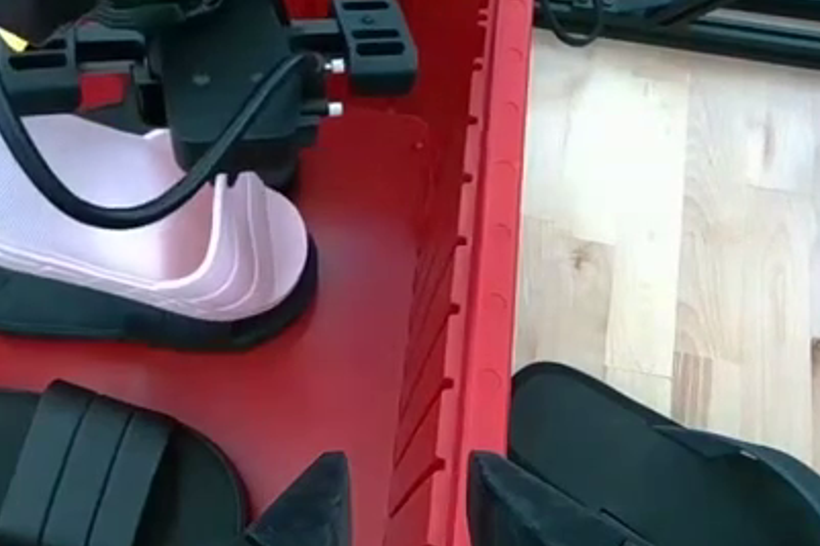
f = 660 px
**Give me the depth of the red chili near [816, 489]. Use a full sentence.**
I don't see any red chili in this image.

